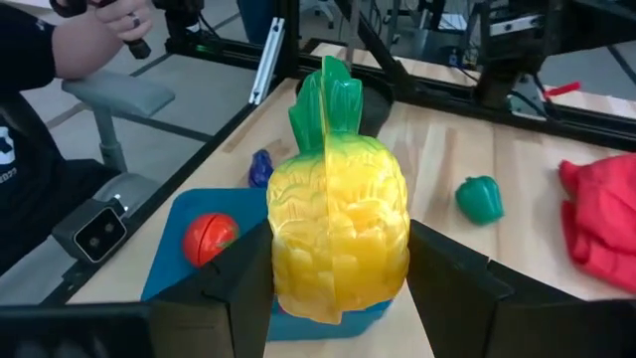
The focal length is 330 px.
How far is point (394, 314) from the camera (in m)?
0.295
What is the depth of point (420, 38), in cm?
259.4
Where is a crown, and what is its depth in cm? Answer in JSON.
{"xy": [326, 94], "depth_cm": 10.3}
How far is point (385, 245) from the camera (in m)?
0.089
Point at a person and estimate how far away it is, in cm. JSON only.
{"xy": [30, 144], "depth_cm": 55.3}
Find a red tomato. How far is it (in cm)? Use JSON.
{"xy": [208, 239], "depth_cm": 28.7}
